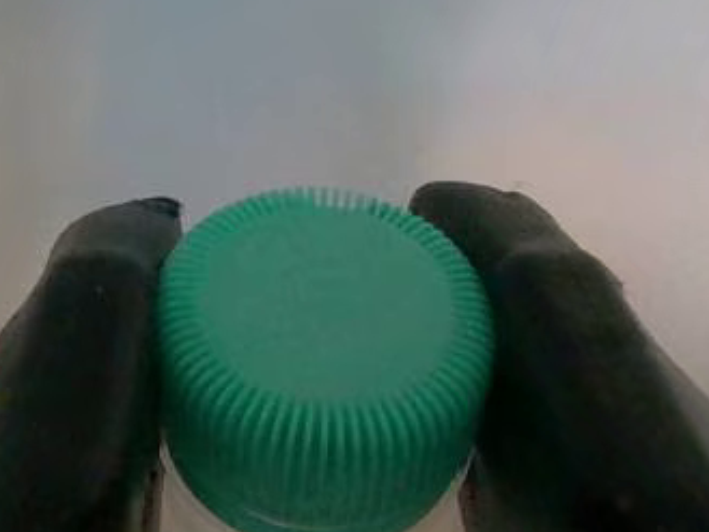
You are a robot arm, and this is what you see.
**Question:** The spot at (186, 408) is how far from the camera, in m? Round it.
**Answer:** 0.07 metres

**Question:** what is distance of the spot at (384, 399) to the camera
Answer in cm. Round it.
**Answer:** 7 centimetres

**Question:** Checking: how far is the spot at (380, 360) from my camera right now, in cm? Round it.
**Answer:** 7 centimetres

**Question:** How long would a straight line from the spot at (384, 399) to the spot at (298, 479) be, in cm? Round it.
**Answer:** 1 centimetre

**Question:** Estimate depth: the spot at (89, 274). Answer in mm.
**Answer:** 73 millimetres

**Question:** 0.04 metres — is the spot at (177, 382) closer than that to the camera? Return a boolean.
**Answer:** false

